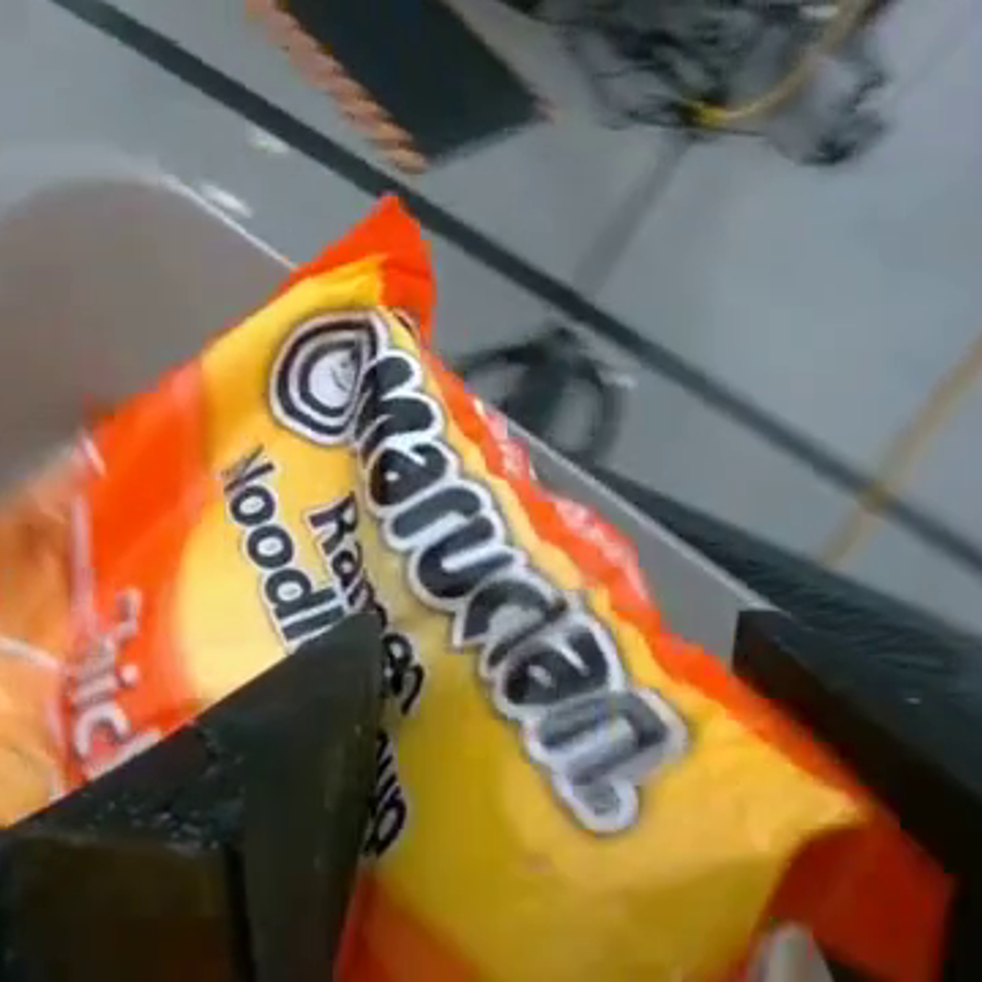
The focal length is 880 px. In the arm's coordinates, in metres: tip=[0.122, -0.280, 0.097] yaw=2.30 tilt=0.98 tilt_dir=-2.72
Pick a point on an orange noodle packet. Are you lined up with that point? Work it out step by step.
Orange noodle packet: at (413, 628)
Where the gripper would land if it went straight down: (552, 644)
Error right in the image ≈ -0.022 m
Error up in the image ≈ -0.005 m
Image right, in the arm's axes = (cos(yaw), sin(yaw)) = (cos(2.30), sin(2.30)) = (-0.666, 0.746)
Image up, in the arm's axes = (-sin(yaw), cos(yaw)) = (-0.746, -0.666)
Move = error right · image right + error up · image up = -0.022 · (-0.666, 0.746) + (-0.005) · (-0.746, -0.666) = (0.018, -0.013) m
Target = tip + move = (0.122, -0.280) + (0.018, -0.013) = (0.140, -0.293) m
Length of the move = √(0.018² + (-0.013)²) = 0.022 m
Lined up (within 0.02 m)? 0.022 ≥ 0.02, so no
